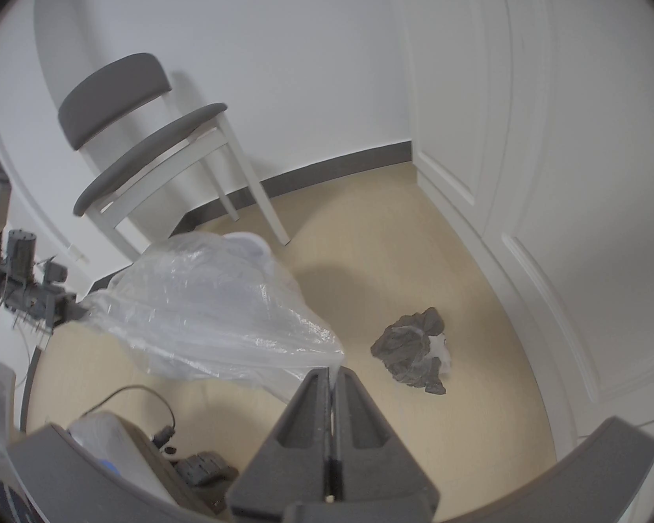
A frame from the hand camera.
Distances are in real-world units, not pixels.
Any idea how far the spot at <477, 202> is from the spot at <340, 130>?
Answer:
About 602 millimetres
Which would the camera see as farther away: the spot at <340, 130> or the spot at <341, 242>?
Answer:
The spot at <340, 130>
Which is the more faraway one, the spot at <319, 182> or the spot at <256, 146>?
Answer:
The spot at <319, 182>
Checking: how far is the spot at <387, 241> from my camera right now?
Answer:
About 550 millimetres
